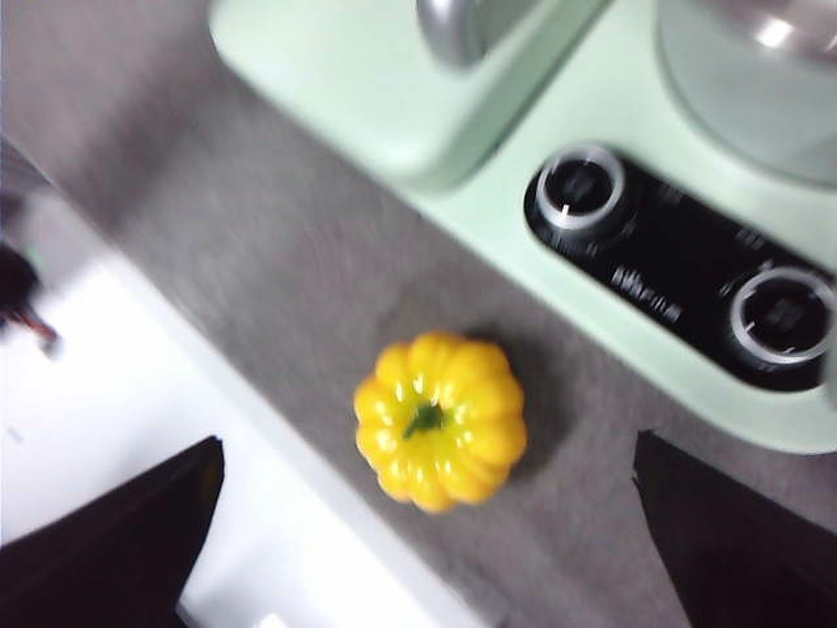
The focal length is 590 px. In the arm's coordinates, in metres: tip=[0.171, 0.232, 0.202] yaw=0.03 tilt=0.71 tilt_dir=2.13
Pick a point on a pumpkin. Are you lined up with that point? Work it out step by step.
Pumpkin: at (440, 419)
Where the gripper would land if lowered vertically: (577, 452)
Offset right in the picture ≈ -0.053 m
Offset up in the picture ≈ 0.014 m
Picture right, in the arm's axes = (cos(yaw), sin(yaw)) = (cos(0.03), sin(0.03)) = (1.000, 0.030)
Picture up, in the arm's axes = (-sin(yaw), cos(yaw)) = (-0.030, 1.000)
Move = offset right × picture right + offset up × picture up = -0.053 × (1.000, 0.030) + 0.014 × (-0.030, 1.000) = (-0.053, 0.012) m
Goal = tip + move = (0.171, 0.232) + (-0.053, 0.012) = (0.118, 0.244) m
Length of the move = √((-0.053)² + 0.012²) = 0.054 m
Lined up (within 0.02 m)? 0.054 ≥ 0.02, so no
